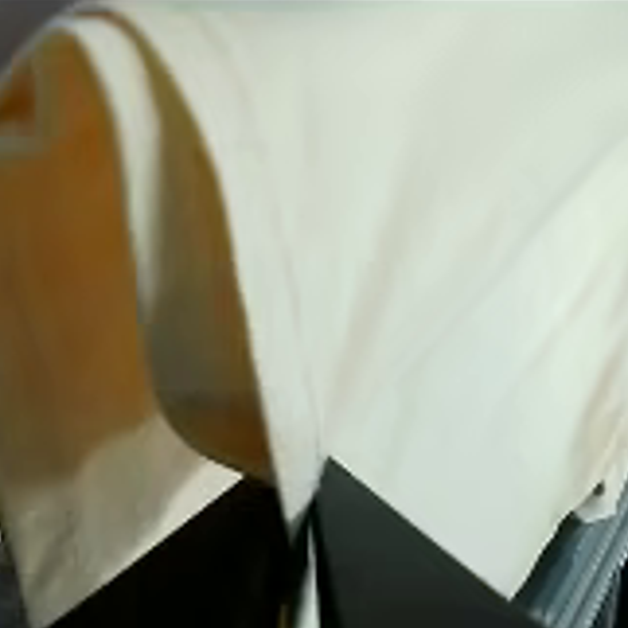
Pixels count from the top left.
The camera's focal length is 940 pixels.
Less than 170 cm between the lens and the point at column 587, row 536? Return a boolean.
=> true
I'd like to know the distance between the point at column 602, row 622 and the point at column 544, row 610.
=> The distance is about 139 mm.
